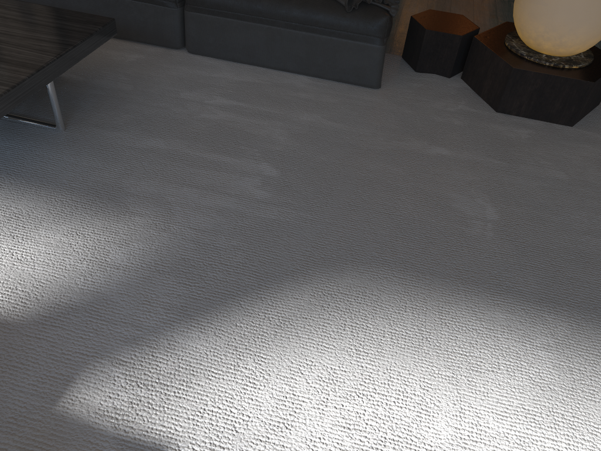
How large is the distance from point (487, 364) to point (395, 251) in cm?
47

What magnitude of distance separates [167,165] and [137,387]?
945mm

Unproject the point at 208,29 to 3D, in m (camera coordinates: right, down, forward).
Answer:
(-0.46, -0.98, 2.61)

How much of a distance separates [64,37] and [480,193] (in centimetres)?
173

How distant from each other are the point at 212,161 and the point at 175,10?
1.05 m

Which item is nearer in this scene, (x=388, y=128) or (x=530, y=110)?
(x=388, y=128)

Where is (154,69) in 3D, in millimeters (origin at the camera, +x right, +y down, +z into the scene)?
(-723, -770, 2571)

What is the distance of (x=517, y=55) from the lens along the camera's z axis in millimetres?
2487

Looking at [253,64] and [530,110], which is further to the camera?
[253,64]

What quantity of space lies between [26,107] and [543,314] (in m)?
2.13

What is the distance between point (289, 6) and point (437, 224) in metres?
1.32

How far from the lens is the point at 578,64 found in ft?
7.98

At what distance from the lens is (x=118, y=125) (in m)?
2.16

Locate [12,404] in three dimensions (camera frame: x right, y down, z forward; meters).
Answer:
(-0.69, 0.43, 1.24)

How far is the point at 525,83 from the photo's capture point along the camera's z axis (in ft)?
7.90

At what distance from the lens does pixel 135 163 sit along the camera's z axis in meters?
1.98

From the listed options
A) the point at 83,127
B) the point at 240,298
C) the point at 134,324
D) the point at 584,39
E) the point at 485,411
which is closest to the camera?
the point at 485,411

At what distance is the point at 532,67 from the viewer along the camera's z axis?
2395 millimetres

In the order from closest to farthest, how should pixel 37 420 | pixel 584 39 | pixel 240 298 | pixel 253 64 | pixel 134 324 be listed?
pixel 37 420 → pixel 134 324 → pixel 240 298 → pixel 584 39 → pixel 253 64

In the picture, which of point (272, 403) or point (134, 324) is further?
point (134, 324)

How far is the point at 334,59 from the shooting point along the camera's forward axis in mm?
2553

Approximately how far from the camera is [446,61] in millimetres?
2715

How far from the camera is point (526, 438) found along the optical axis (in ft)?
4.21
